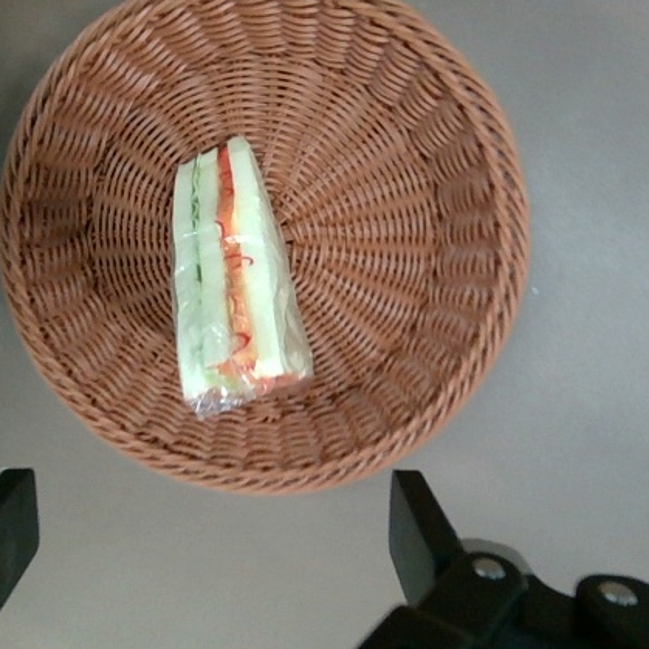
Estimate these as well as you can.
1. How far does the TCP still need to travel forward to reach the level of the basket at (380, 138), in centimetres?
21.0
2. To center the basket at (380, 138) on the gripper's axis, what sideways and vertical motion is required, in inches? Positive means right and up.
[3.2, 4.2]
